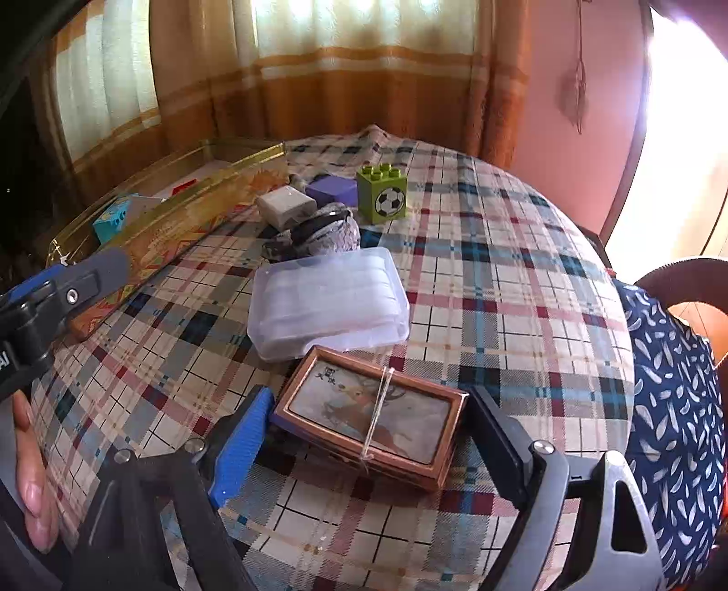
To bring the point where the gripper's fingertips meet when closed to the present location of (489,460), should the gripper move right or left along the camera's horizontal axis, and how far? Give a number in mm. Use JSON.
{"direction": "right", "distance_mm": 41}

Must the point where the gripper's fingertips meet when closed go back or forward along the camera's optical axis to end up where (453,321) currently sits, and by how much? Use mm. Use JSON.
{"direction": "forward", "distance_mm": 20}

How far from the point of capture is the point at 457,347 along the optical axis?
0.138m

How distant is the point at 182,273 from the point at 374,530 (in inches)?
8.77

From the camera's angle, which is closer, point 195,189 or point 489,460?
point 489,460

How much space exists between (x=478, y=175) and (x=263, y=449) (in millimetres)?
329

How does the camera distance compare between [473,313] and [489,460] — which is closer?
[489,460]

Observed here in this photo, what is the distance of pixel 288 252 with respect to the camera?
0.526 feet

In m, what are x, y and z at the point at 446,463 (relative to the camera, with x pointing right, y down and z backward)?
(0.028, 0.054, -0.087)

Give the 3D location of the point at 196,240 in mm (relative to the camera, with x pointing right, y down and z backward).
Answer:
(-157, -67, -217)

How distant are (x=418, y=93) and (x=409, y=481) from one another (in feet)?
2.382

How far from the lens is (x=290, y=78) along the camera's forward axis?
489mm

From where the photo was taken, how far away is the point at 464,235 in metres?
0.204

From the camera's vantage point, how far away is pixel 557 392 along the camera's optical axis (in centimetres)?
11.0

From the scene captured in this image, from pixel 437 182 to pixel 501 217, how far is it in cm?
9.0

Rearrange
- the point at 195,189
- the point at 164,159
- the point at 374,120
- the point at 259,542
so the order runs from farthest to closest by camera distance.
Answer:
the point at 374,120
the point at 164,159
the point at 195,189
the point at 259,542

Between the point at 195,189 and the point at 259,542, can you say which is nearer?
the point at 259,542

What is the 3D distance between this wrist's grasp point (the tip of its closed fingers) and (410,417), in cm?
3.4

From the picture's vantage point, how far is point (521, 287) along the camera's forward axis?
16.1 cm

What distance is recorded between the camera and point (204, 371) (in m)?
0.135

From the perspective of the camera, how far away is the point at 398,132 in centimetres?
56.4

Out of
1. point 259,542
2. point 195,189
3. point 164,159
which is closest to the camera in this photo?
point 259,542

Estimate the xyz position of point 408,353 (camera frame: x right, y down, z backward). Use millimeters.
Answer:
(21, 20, -139)

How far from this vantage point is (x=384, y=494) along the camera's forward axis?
0.300 ft

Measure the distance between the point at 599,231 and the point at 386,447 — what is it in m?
1.111

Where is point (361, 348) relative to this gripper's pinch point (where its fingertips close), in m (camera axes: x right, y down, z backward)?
(-0.004, -0.019, -0.010)

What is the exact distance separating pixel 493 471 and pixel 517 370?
0.062 meters
